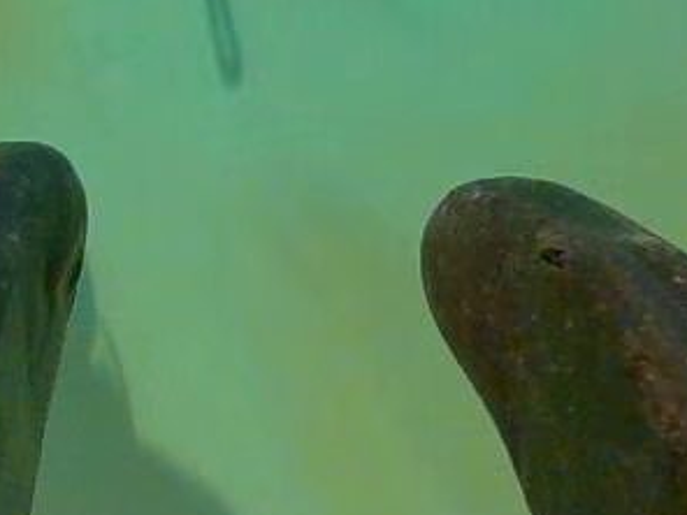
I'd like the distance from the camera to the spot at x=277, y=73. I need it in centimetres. Maybe 16.6 cm.
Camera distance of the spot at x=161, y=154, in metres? Depth: 0.182 m.
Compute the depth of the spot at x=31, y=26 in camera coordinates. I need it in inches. That's 6.7 in.
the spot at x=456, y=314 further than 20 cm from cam no
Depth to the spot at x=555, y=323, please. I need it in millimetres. The depth is 80 mm.
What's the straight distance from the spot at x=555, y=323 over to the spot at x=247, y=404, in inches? Around 5.7 in.
